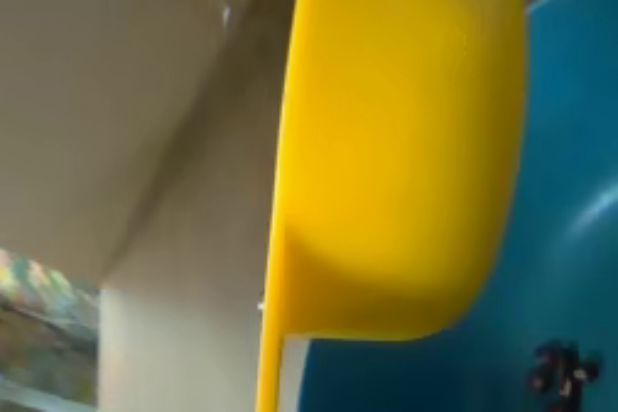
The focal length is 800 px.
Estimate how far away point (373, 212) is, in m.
0.10
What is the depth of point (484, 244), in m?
0.10
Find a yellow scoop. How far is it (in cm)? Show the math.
Position in the image: (400, 121)
Endpoints: (275, 201), (502, 229)
Apparent size = sqrt((502 - 275)^2 + (229 - 201)^2) = 229 px
Actual size ≈ 3.0 cm
Depth = focal length * actual size / apparent size = 800 * 3.0 / 229 = 10.5 cm
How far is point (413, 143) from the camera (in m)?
0.10
